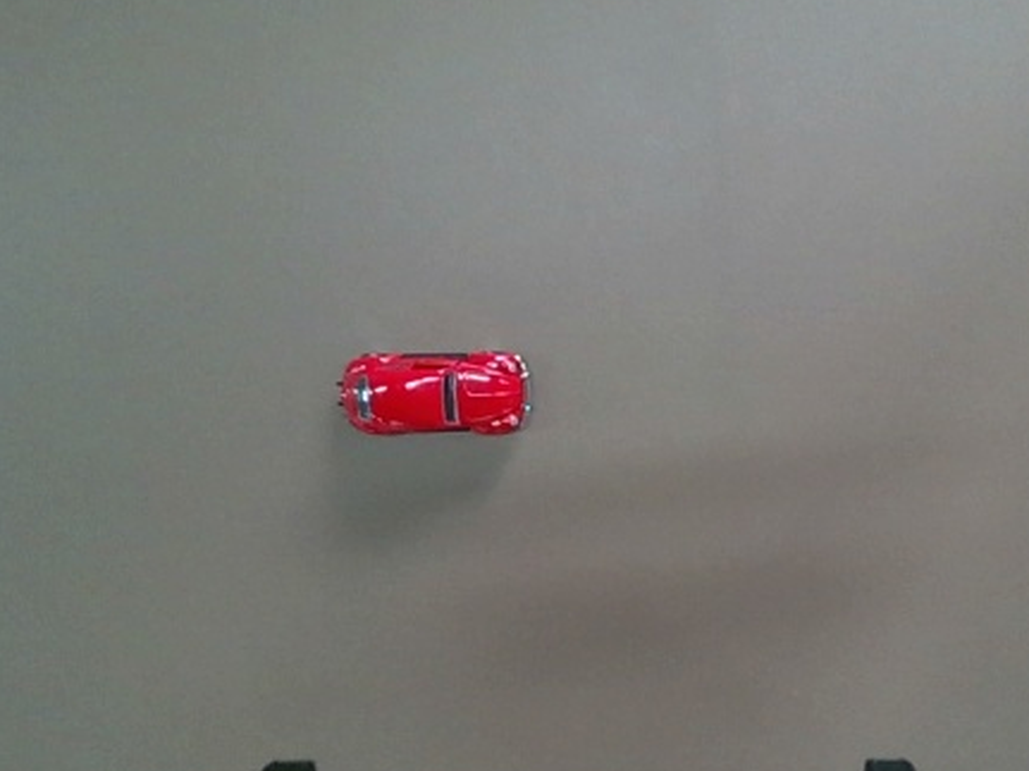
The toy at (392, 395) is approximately 4.2 centimetres in width.
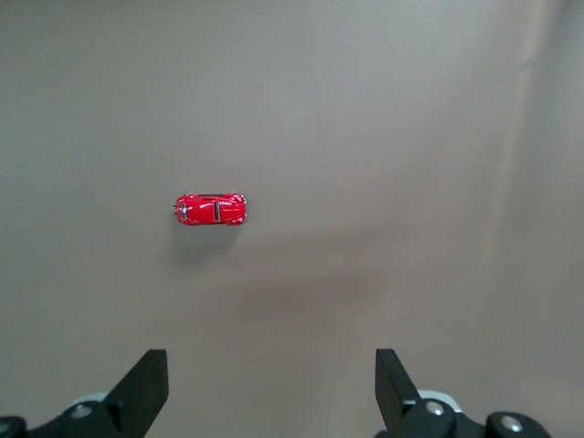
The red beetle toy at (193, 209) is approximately 4.3 centimetres in width.
